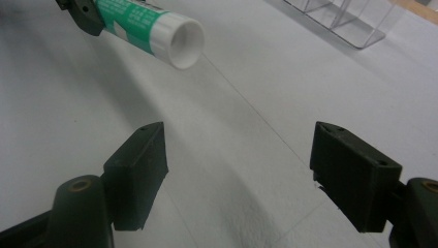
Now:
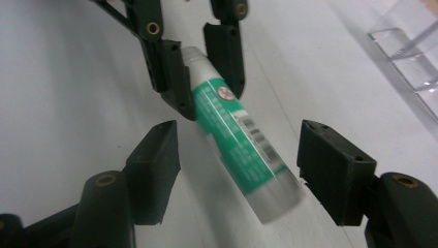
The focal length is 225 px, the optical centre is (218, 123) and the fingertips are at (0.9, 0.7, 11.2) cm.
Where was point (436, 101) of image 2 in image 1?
[350, 34]
